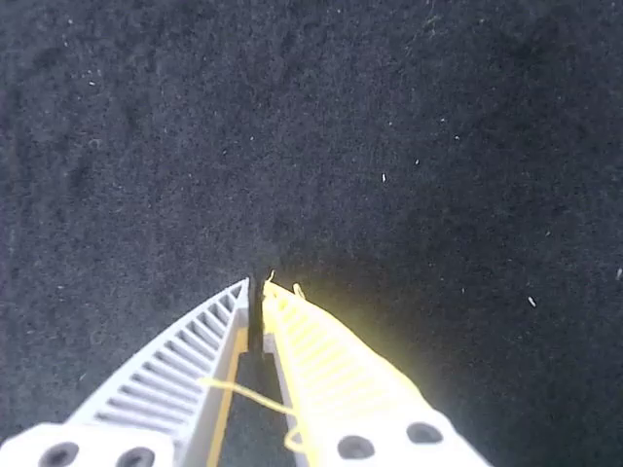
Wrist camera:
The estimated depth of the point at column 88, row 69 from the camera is 13.5 cm.
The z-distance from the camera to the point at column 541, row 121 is 13.3 cm.
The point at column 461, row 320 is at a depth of 13.0 cm.
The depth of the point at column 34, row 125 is 13.4 cm.
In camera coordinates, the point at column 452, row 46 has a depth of 13.4 cm.
